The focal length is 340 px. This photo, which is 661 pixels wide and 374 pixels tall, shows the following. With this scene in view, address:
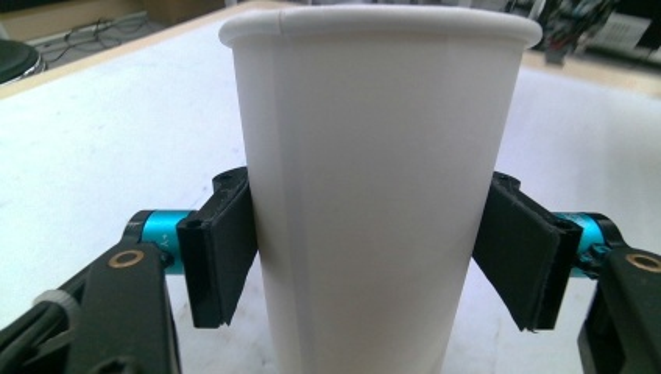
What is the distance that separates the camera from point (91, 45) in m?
1.939

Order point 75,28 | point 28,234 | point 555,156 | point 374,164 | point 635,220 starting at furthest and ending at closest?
point 75,28 > point 555,156 > point 635,220 > point 28,234 > point 374,164

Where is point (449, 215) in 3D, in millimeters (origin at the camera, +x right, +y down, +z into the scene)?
(25, 6, 72)

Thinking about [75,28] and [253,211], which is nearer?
[253,211]

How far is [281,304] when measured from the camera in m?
0.089

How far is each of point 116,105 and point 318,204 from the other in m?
0.255

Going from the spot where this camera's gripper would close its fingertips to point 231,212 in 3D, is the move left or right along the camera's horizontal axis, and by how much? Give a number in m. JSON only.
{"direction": "left", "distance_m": 0.033}

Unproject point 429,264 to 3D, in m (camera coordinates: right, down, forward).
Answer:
(0.022, 0.017, 0.076)

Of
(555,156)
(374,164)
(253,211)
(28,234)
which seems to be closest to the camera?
(374,164)

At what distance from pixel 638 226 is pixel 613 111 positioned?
0.150m

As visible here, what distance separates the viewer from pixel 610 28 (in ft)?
6.726

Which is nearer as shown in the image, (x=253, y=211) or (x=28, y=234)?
(x=253, y=211)

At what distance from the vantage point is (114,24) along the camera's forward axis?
220.4 cm

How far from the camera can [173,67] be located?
12.12 inches

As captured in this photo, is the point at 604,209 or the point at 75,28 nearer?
the point at 604,209

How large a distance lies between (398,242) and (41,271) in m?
0.166

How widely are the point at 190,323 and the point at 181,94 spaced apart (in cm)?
19.9

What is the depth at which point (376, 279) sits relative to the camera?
0.244 feet

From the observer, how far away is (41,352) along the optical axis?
0.185ft

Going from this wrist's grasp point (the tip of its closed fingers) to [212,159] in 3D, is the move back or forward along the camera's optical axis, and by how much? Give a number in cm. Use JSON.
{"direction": "forward", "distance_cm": 9.9}

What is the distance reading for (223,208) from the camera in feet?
0.257

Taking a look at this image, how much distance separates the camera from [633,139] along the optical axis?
25.6cm

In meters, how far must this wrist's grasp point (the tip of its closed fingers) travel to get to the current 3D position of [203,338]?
0.081

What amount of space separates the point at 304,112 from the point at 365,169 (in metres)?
0.015

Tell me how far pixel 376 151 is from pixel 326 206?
0.050 ft

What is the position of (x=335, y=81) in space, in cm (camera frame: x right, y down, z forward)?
(0.1, -1.8, 5.9)

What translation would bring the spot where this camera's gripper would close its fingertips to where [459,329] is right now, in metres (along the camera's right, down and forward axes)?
(0.044, 0.052, 0.026)
